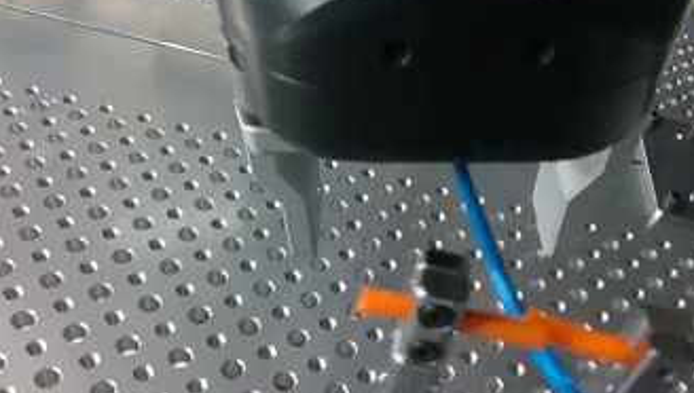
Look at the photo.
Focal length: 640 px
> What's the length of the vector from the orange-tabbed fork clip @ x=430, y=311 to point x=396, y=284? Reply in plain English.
I'd say 22 centimetres.
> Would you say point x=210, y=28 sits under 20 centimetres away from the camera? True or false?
false
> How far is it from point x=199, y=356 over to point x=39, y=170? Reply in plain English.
roughly 13 centimetres
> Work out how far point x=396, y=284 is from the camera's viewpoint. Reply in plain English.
Estimated at 28 centimetres.
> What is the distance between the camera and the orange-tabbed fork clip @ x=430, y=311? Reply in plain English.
7 centimetres, roughly.
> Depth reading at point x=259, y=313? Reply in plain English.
Estimated at 26 centimetres.
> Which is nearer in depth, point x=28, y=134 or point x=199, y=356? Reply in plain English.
That would be point x=199, y=356.
